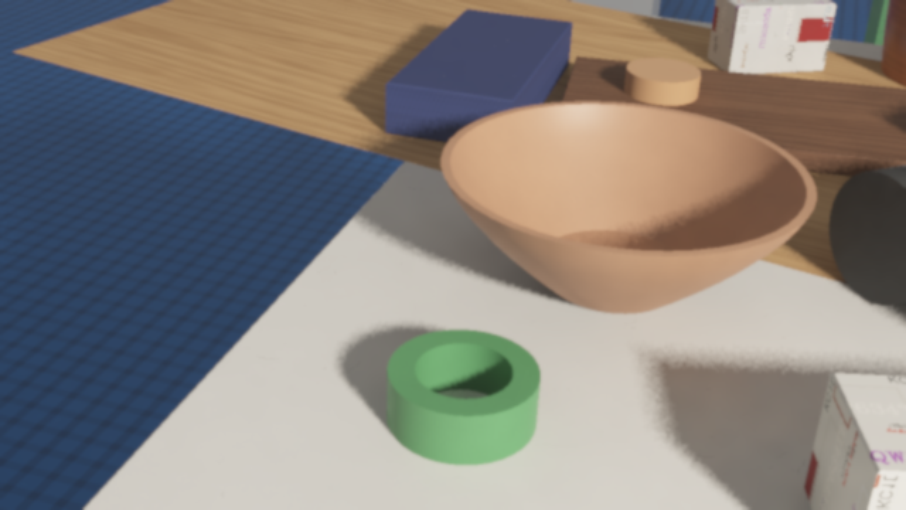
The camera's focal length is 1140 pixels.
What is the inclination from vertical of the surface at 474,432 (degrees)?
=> 0
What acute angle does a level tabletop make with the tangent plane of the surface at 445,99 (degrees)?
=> 88
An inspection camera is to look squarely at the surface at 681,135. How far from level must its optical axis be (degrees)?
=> 34
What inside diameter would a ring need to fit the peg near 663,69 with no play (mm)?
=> 40
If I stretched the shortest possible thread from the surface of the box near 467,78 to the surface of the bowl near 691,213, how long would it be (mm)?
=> 65
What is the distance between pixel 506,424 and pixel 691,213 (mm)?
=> 166
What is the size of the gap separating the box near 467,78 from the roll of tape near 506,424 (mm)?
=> 199
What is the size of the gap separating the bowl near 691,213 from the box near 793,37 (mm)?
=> 207
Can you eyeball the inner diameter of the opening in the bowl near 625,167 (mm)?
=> 136
